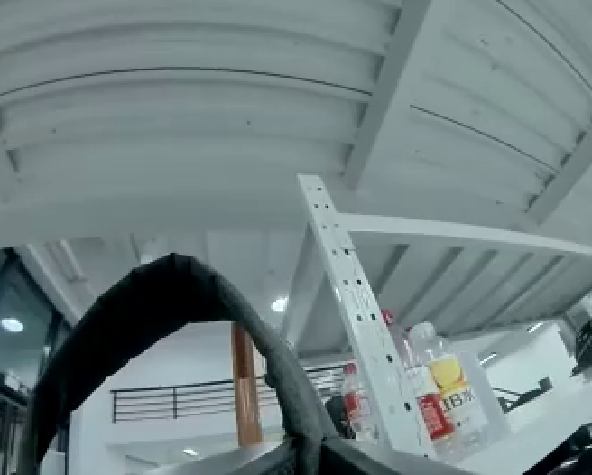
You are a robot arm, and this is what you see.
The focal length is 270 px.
Give the pixel coordinates of a white shelf. -> (338, 275)
